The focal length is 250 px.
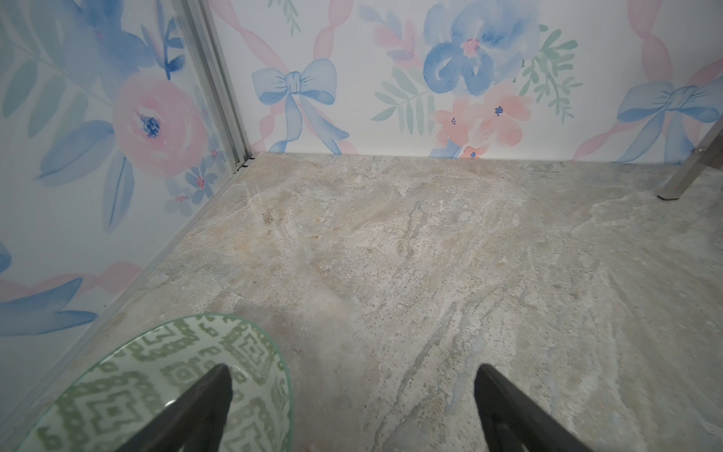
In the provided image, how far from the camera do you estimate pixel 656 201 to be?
31.2 cm

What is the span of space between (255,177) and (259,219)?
104 millimetres

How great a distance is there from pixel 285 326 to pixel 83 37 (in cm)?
33.2

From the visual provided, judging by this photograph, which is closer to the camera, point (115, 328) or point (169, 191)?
point (115, 328)

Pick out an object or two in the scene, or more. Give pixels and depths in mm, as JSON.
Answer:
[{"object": "desk", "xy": [430, 274], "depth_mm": 243}, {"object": "green-patterned bowl", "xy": [157, 383], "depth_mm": 148}]

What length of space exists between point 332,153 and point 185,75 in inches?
9.60

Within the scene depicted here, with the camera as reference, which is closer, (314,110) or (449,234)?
(449,234)

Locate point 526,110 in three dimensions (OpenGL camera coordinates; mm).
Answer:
(267, 177, -396)

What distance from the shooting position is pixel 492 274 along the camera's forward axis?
239 mm

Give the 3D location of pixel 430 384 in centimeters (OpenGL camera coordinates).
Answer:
(5.2, -9.8, -17.3)

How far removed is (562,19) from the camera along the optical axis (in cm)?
33.1

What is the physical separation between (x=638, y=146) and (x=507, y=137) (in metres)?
0.200

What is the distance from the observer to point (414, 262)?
25.4cm

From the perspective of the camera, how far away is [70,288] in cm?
24.9

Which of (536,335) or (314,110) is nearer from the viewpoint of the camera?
(536,335)

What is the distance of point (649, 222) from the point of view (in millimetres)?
285

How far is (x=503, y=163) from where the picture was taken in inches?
15.52

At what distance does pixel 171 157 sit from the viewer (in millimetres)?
359
